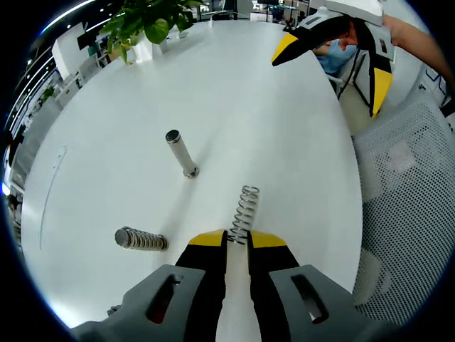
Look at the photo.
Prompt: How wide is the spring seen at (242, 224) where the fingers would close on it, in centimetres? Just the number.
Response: 1.6

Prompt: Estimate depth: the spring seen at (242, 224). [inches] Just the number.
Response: 4.9

